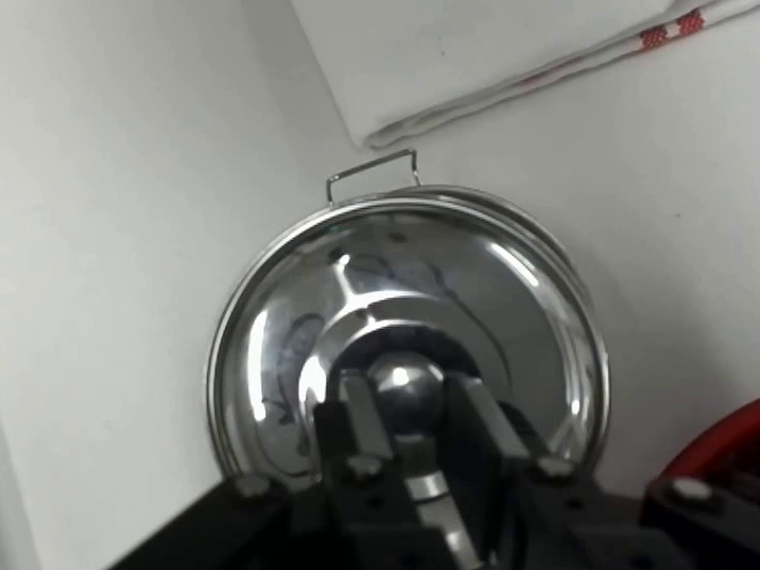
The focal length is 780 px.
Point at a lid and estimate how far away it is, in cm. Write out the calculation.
Position in the image: (418, 276)
Edge pixels: (213, 346), (590, 318)
Span in pixels = sqrt((590 - 213)^2 + (346 - 318)^2) = 378 px
Physical span: about 9.3 cm
Depth = focal length * physical span / span in pixels = 780 * 9.3 / 378 = 19.2 cm
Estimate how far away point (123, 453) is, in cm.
29.5
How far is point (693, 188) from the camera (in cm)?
29.0
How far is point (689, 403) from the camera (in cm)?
27.9
